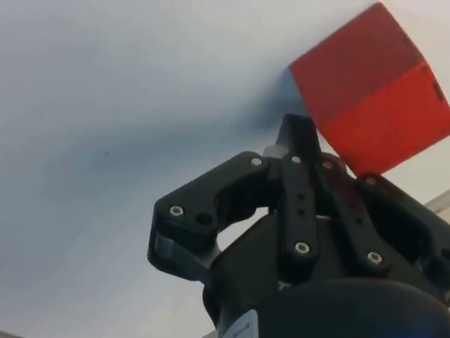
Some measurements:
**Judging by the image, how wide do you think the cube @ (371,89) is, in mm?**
51 mm

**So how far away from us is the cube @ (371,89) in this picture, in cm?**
19.3 cm

